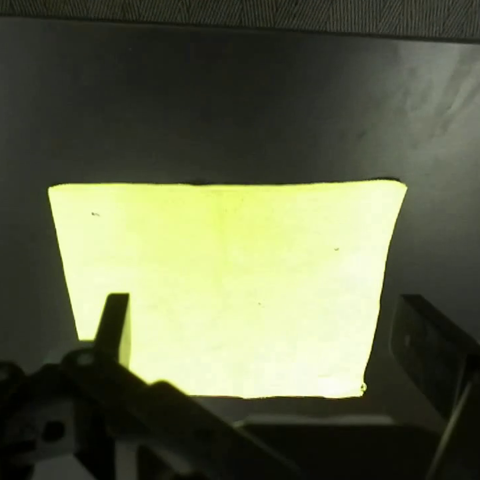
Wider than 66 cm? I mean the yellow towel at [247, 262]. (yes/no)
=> no
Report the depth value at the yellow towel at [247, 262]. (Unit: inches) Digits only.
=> 21.4
